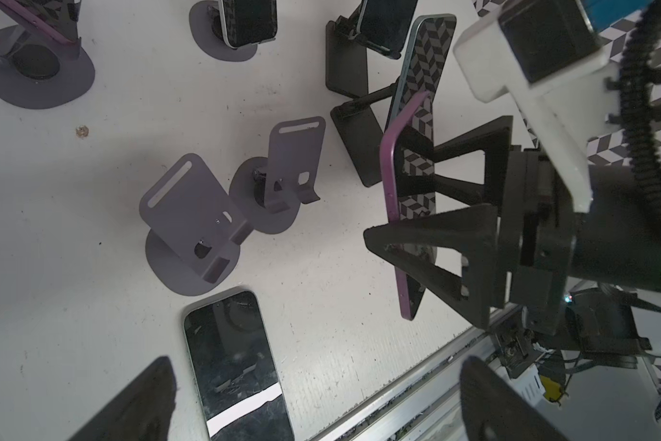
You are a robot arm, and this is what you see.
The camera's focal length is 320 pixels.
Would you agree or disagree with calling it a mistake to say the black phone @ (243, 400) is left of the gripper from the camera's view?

disagree

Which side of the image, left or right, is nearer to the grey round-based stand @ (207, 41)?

left

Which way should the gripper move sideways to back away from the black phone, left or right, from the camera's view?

right

